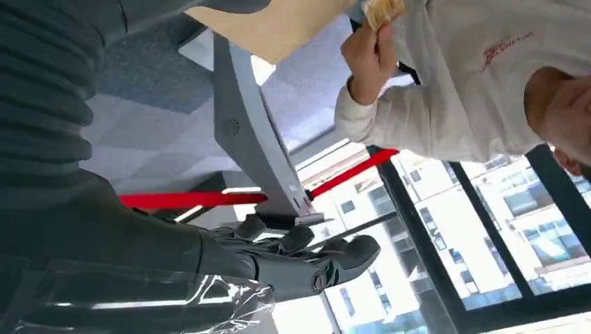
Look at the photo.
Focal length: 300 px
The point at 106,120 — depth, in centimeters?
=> About 177.8 cm.
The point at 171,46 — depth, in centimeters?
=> About 146.0 cm.
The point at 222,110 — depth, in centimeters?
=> About 135.7 cm.
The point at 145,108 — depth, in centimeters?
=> About 181.8 cm.
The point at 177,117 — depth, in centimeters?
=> About 204.0 cm.
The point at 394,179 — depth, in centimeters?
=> About 317.8 cm.
